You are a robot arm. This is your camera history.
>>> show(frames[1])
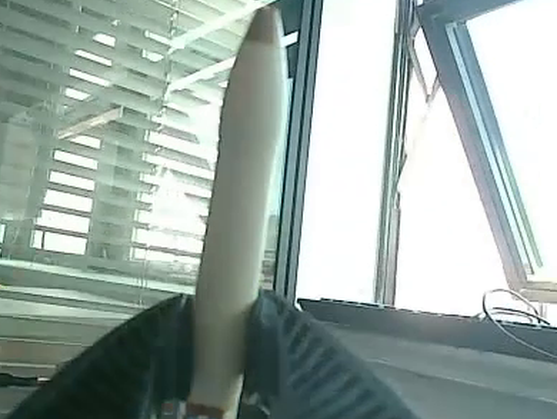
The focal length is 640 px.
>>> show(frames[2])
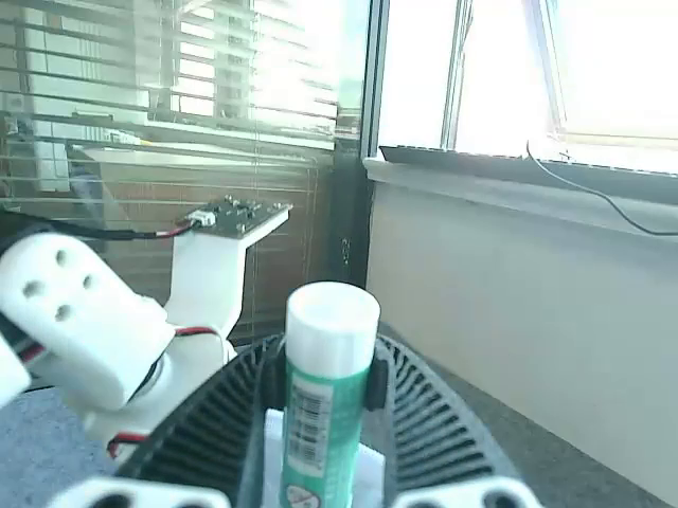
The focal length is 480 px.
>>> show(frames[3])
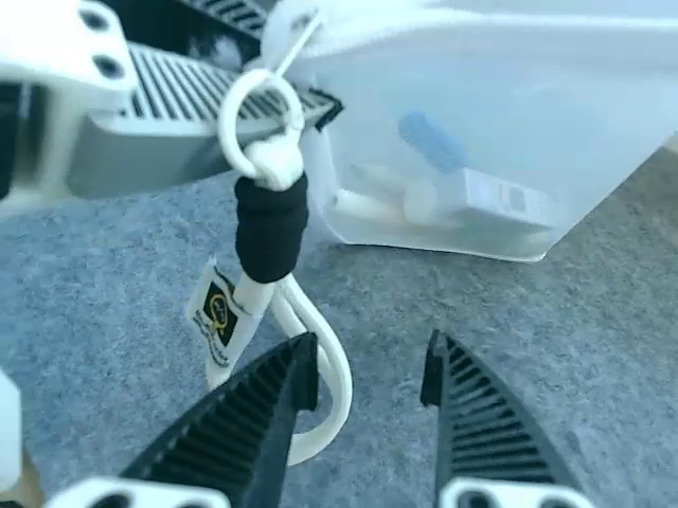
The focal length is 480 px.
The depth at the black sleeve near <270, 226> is 0.117 m.
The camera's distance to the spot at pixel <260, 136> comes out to 0.114 m.
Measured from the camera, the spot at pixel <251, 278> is 0.125 m away.
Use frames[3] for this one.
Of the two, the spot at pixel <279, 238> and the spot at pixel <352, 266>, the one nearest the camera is the spot at pixel <279, 238>.
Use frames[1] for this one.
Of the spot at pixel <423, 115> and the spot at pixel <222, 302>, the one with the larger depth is the spot at pixel <423, 115>.
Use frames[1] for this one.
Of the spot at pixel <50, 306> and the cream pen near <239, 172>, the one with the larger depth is the spot at pixel <50, 306>.
